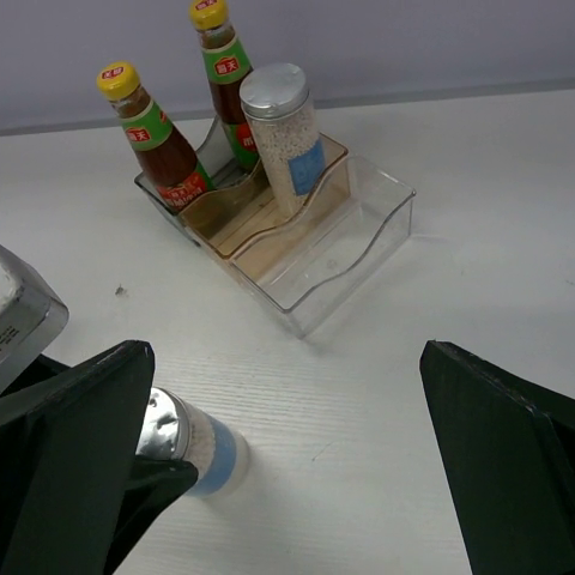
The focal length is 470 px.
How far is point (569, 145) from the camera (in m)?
0.474
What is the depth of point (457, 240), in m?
0.448
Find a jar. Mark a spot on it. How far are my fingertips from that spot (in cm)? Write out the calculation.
Where the fingertips would meet: at (284, 351), depth ≈ 14.9 cm
Jar: at (277, 101), depth ≈ 37.1 cm
Ahead = object depth - fingertip depth = 37.1 - 14.9 = 22.2 cm
Right of the fingertips ≈ -0.6 cm
Down from the fingertips ≈ -16.6 cm
Straight-line distance = √(ahead² + right² + down²) = √(22.2² + (-0.6)² + (-16.6)²) = 27.7 cm
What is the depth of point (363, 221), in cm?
48.2
